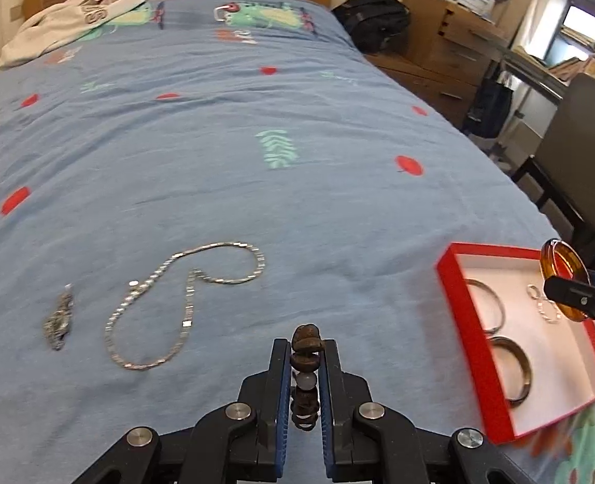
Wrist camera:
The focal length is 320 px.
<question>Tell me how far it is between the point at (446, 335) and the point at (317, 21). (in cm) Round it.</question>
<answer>124 cm</answer>
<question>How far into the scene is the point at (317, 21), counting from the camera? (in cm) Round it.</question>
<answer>105 cm</answer>
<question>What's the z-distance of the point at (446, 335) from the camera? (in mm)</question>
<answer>262 mm</answer>
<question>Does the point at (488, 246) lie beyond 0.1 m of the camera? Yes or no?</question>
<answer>yes</answer>
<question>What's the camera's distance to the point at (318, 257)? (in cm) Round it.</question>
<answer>30 cm</answer>
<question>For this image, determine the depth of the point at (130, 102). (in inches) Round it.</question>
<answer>18 in</answer>
